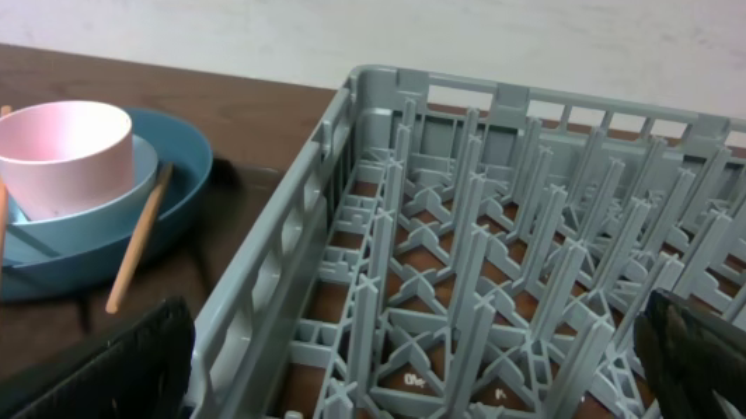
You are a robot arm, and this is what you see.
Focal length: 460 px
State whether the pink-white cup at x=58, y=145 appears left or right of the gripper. left
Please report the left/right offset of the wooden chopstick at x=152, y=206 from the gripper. 162 mm left
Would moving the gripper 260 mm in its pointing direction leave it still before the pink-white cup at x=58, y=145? no
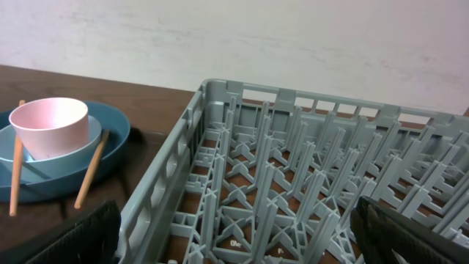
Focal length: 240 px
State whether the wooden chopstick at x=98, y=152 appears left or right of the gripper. left
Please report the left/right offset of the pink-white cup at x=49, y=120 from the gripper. 232 mm left
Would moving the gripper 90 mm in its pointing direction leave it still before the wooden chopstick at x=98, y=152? yes
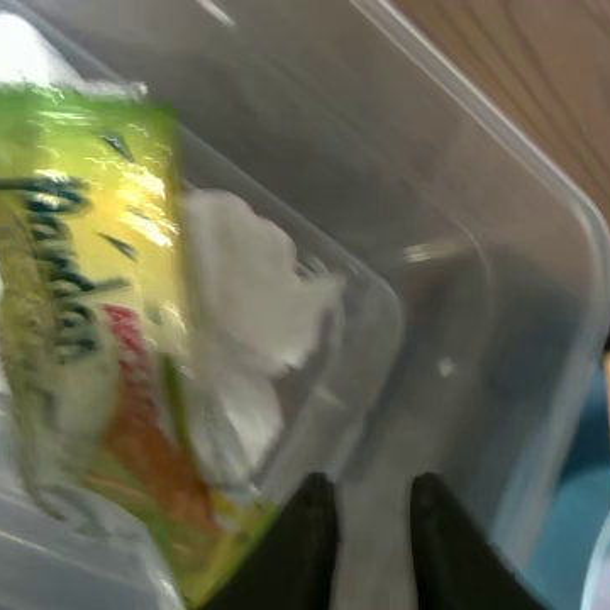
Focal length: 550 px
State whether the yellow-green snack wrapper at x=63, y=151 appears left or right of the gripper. left
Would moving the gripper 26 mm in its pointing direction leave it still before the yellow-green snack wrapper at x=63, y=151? yes
